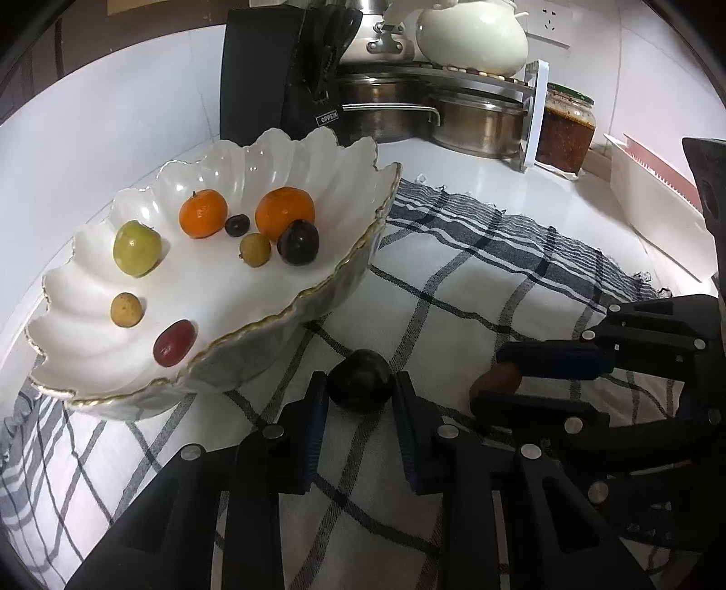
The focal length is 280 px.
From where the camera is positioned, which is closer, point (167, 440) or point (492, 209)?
point (167, 440)

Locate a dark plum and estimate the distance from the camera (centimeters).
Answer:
(360, 379), 11.1 centimeters

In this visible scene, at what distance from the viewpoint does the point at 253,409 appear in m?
0.127

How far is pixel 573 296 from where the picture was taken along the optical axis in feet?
0.532

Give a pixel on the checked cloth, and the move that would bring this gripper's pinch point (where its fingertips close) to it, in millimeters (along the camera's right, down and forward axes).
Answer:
(453, 295), offset (60, -43, 38)

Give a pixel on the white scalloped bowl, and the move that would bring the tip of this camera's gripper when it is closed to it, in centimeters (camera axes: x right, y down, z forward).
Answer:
(290, 312), offset (-2.2, -3.3, -4.3)

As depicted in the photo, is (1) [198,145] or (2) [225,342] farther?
(1) [198,145]

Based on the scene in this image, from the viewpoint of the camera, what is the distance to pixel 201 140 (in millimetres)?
296

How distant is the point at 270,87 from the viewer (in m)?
0.201

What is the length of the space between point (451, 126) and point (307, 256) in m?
0.321

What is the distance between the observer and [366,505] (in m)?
0.096

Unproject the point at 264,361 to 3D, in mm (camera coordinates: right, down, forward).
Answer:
(-38, 21, 106)

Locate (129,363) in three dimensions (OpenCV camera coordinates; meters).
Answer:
(-0.148, 0.035, 0.131)

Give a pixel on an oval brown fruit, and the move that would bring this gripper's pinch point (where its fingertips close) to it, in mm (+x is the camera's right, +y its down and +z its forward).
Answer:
(497, 379), offset (64, -2, -15)

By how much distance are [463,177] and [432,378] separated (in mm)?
257

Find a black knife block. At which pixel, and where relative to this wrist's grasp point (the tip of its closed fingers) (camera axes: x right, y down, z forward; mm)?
[282,76], offset (-73, -254, 58)

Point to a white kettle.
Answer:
[472,36]

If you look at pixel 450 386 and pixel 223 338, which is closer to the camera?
pixel 223 338

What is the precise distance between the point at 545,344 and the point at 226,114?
37.5 centimetres

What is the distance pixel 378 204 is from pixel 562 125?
0.381 metres

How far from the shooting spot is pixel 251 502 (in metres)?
0.050

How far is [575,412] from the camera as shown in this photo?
71 mm

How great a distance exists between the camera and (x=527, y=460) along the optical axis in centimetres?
5.9
